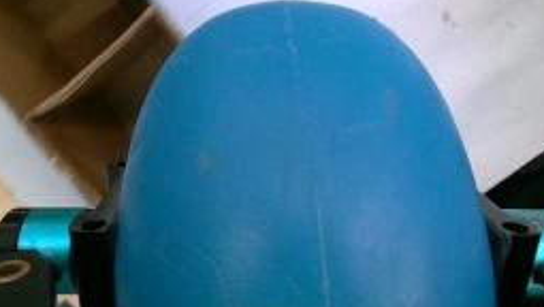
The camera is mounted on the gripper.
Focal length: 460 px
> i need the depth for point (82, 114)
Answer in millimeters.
Estimated at 330 millimeters.
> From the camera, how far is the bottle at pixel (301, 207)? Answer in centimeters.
It's roughly 6.9 centimeters from the lens.
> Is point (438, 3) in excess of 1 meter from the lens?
No
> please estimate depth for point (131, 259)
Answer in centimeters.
Roughly 7.2 centimeters.
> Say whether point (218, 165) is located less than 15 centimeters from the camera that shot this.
Yes
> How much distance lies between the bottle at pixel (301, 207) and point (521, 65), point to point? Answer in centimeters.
Around 44.4 centimeters.
